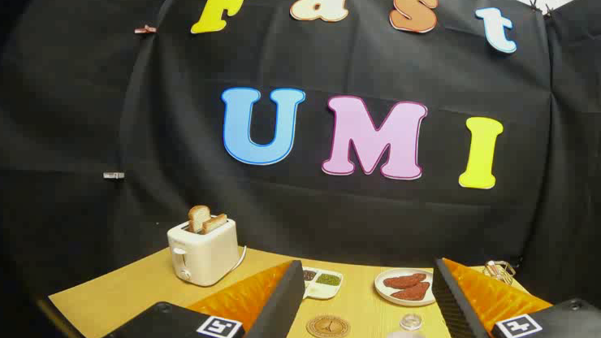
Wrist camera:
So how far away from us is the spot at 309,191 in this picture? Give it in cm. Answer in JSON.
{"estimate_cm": 92.8}
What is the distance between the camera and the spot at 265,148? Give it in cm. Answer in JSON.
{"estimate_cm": 94.9}
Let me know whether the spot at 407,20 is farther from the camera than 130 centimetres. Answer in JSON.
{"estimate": false}
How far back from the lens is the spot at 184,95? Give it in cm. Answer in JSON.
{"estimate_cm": 100.5}
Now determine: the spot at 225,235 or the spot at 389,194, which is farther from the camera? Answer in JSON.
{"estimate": "spot at 389,194"}
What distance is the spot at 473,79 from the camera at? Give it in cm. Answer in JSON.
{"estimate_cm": 79.6}
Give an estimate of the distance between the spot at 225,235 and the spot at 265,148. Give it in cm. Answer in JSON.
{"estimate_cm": 39.3}
